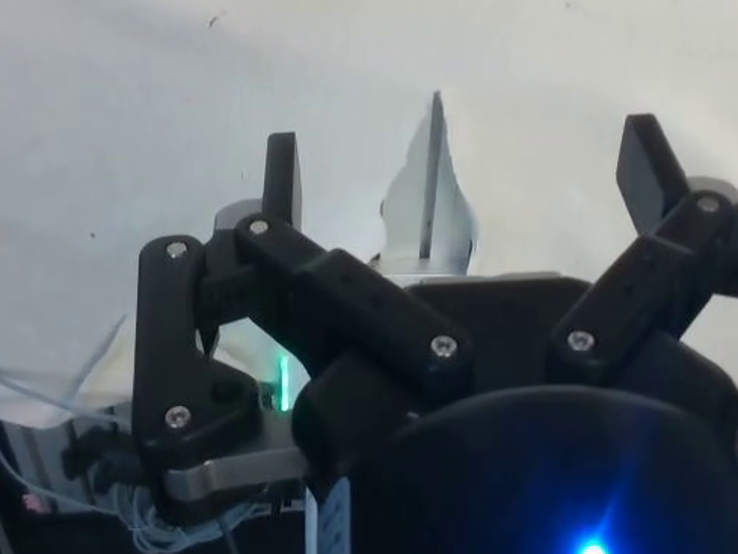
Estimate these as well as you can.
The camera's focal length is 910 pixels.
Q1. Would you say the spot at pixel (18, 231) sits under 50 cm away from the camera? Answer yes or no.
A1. no

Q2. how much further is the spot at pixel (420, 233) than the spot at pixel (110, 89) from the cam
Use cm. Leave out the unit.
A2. 9.9

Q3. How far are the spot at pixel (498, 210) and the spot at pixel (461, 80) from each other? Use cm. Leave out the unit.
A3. 11.6

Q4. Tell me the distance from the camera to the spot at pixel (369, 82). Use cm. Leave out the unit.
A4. 62.4

